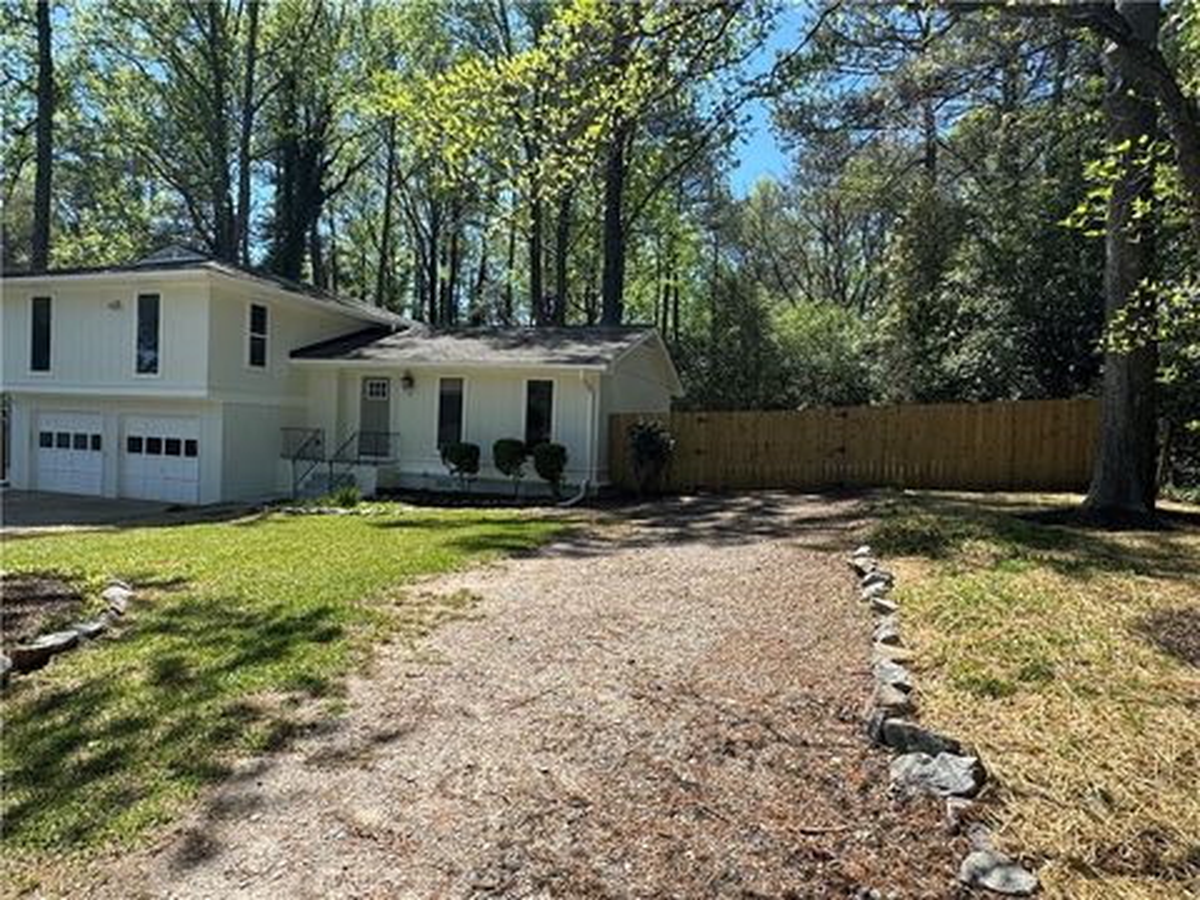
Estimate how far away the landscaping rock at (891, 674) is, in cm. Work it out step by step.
Endpoints: (874, 668), (912, 682)
Physical size ≈ 20.9 cm
Size in the image = sqrt((912 - 874)^2 + (682 - 668)^2) = 40 px
Focal length ≈ 860 px
Distance = focal length * physical size / size in the image = 860 * 20.9 / 40 = 449.4 cm
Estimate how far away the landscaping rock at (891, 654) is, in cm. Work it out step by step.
Endpoints: (872, 651), (914, 655)
Physical size ≈ 23.4 cm
Size in the image = sqrt((914 - 872)^2 + (655 - 651)^2) = 42 px
Distance = focal length * physical size / size in the image = 860 * 23.4 / 42 = 479.1 cm
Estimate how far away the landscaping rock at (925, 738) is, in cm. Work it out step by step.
Endpoints: (881, 730), (962, 754)
Physical size ≈ 35.9 cm
Size in the image = sqrt((962 - 881)^2 + (754 - 730)^2) = 84 px
Distance = focal length * physical size / size in the image = 860 * 35.9 / 84 = 367.5 cm
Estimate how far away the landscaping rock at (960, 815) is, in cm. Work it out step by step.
Endpoints: (955, 797), (955, 834)
Physical size ≈ 13.6 cm
Size in the image = 834 - 797 = 37 px
Distance = focal length * physical size / size in the image = 860 * 13.6 / 37 = 316.1 cm
